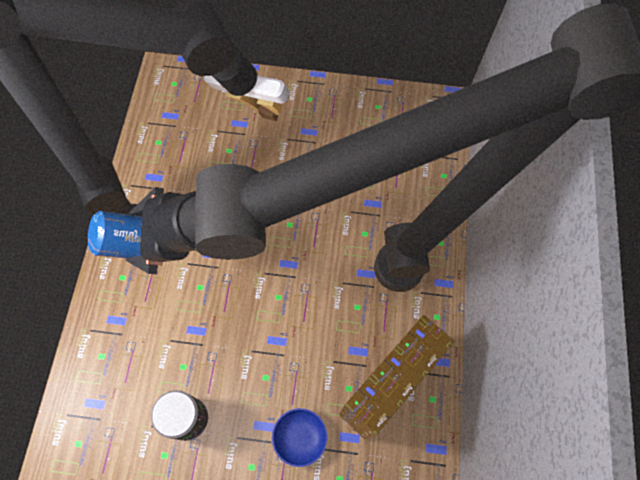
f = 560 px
Operator: what is distance between the jar at (115, 235) and the bowl at (299, 437)
Use metres.
Robot: 0.468m
Operator: More than 1.9m between the camera and the jar at (115, 235)?
Robot: No
Operator: Distance of the can at (179, 416) from the lens in metres?
Robot: 0.892m
Operator: I need to know if the bowl at (299, 437) is closer than 1.6m to the camera.
Robot: Yes
